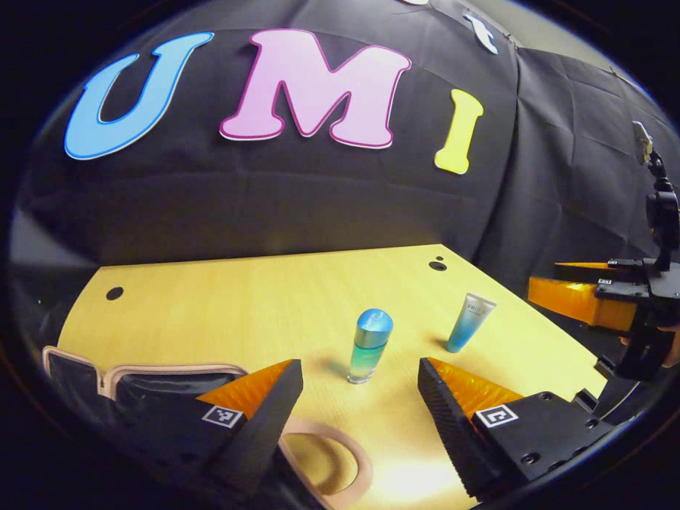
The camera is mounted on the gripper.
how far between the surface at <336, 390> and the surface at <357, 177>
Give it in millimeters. Around 479 mm
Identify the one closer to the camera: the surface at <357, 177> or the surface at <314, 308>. The surface at <314, 308>
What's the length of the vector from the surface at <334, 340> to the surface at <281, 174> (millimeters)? Around 373 mm
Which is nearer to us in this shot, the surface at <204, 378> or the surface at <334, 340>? The surface at <204, 378>
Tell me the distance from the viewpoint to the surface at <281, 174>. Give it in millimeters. Around 453 mm
